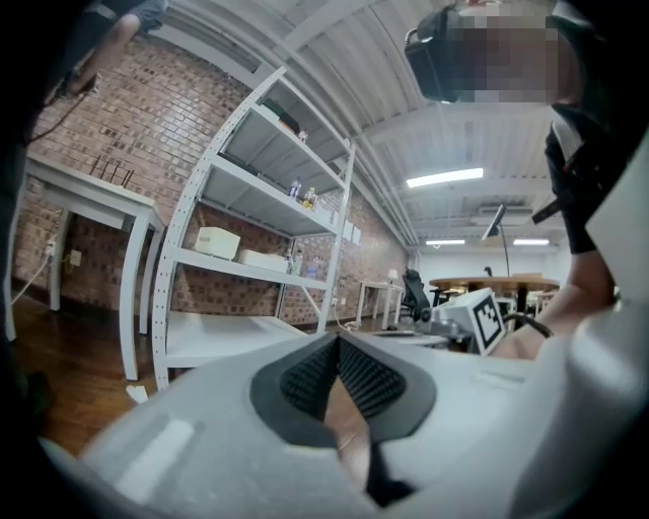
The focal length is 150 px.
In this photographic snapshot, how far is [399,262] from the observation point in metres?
4.35

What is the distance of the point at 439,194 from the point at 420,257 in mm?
2942

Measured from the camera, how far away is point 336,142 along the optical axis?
1.20 metres

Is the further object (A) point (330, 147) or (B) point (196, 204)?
(A) point (330, 147)

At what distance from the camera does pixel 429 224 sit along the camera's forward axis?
3.81 meters

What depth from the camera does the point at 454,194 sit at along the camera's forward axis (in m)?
2.31

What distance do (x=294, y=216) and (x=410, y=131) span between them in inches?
76.01

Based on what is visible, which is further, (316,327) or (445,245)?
(445,245)

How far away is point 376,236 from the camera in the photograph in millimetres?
3107

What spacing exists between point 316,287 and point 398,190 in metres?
3.05

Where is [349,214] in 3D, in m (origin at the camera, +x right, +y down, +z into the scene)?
(0.340, -0.687, 2.346)

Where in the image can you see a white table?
(91, 192)

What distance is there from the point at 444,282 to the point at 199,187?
4.707ft

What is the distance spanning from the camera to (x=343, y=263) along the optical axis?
2239 mm

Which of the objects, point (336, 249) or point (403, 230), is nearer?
point (336, 249)

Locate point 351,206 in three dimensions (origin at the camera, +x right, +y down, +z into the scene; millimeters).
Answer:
(381, -835, 2381)

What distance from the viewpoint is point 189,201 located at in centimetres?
44.5

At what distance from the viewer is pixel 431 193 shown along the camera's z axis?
2.63 metres
